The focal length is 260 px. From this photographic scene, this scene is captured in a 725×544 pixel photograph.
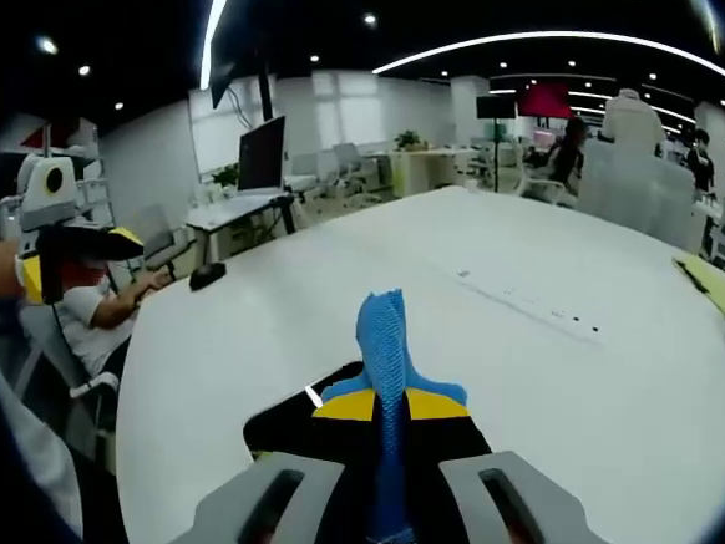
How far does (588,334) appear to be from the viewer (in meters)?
0.235

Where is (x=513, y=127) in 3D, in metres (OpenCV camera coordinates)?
(2.501, -2.452, 3.393)

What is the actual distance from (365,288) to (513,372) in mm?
260

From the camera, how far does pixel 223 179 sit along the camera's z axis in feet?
7.776

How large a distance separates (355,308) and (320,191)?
4.311 meters

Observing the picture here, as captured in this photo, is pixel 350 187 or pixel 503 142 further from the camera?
pixel 350 187

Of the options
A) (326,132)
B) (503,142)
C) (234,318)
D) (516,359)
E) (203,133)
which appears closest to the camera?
(516,359)

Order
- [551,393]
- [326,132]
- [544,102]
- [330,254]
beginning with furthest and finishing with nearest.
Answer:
[326,132] > [544,102] > [330,254] > [551,393]

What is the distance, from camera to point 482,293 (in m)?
0.358

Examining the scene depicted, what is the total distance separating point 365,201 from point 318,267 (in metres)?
3.596

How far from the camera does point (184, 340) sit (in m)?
0.356

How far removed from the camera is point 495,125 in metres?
2.910

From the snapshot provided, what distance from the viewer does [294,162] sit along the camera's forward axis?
4175 mm

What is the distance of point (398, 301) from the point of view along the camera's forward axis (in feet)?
0.466

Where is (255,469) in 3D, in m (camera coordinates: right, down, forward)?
(-0.029, 0.051, 0.050)

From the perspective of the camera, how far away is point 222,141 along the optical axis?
3.693m

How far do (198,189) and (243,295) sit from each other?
8.420ft

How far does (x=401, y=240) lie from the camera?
57.3 centimetres

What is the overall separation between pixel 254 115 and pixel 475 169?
4.098 metres

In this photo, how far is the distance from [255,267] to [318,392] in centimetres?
40.3

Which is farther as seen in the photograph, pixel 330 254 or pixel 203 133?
pixel 203 133

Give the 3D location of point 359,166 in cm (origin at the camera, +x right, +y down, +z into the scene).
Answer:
(-6.6, -176.3, 413.6)

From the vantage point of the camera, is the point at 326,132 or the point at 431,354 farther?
the point at 326,132
